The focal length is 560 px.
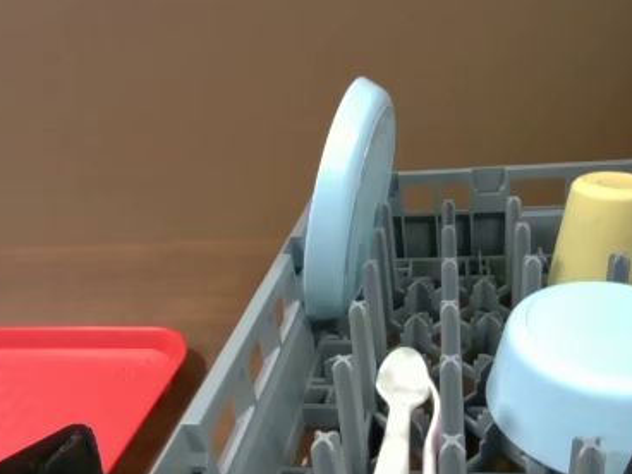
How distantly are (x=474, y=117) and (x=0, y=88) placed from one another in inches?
20.80

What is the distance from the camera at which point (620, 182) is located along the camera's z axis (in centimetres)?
36.4

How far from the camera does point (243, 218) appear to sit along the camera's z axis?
66.6 centimetres

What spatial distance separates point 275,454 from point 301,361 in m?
0.072

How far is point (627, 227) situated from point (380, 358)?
188mm

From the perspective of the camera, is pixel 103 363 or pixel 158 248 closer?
pixel 103 363

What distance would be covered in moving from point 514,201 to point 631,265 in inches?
4.29

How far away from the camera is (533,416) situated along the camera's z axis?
25.3 cm

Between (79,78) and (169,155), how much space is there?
0.124 m

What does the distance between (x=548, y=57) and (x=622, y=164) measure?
0.141 meters

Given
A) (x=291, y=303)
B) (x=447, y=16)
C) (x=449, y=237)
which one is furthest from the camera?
(x=447, y=16)

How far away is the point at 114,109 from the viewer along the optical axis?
0.644m

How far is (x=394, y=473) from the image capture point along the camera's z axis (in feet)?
0.887

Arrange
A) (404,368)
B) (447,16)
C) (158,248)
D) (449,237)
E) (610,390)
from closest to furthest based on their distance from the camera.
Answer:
1. (610,390)
2. (404,368)
3. (449,237)
4. (447,16)
5. (158,248)

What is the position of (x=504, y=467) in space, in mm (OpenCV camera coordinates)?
(106, 130, 302)

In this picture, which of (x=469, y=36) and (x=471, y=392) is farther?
(x=469, y=36)

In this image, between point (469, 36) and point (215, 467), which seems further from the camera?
point (469, 36)

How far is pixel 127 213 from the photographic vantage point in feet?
2.284

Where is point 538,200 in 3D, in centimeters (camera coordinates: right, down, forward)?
(20.0, -3.3, 48.4)

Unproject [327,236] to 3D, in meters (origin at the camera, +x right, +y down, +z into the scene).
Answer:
(0.008, 0.000, 0.350)

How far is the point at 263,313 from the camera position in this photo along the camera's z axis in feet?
1.067

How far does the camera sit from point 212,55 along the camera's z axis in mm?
596

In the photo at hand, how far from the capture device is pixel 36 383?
45.5 centimetres
